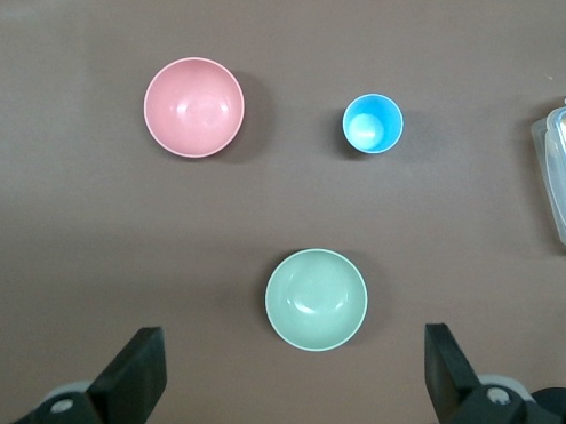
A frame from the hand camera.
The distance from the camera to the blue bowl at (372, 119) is 62.8 centimeters.
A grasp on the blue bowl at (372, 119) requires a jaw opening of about 8.4 centimeters.
